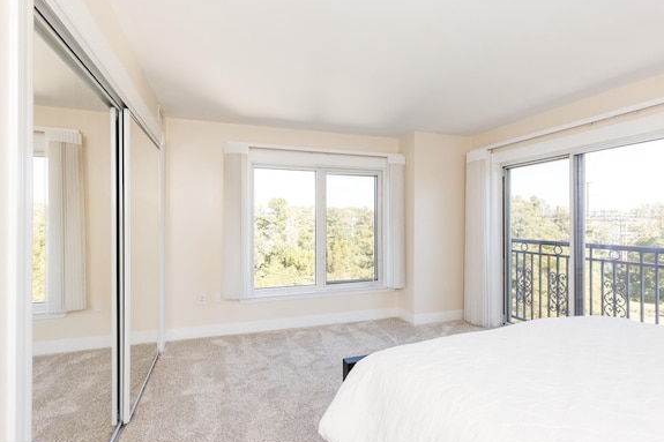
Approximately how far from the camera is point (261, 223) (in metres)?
3.92

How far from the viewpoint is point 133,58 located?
2.20 metres

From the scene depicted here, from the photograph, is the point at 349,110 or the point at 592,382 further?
the point at 349,110

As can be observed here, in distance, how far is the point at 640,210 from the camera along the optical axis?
275 centimetres

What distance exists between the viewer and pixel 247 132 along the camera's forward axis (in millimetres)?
3836

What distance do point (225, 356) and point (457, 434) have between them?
2607 millimetres

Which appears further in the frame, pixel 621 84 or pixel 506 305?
pixel 506 305

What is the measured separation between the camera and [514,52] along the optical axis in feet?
7.24

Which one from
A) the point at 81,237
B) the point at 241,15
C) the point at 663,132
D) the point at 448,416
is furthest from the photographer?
the point at 663,132

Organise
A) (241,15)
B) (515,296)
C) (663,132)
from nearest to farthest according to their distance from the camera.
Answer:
(241,15) < (663,132) < (515,296)

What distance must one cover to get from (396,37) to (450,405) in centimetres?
194

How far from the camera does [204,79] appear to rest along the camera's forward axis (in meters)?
2.62

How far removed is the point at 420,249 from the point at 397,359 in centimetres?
289

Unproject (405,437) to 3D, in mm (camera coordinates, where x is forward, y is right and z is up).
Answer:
(1152, 253, -741)

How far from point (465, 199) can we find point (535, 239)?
91 cm

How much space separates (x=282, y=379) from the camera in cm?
268

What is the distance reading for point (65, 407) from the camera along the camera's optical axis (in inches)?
51.9

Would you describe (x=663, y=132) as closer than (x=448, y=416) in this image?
No

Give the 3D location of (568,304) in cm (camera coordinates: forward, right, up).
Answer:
(328, 230, -81)

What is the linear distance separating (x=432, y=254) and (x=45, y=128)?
3.89 m

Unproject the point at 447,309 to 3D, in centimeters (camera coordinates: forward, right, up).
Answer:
(430, 147, -113)

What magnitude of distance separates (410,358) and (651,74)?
2865mm

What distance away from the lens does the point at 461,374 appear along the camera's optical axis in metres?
1.25
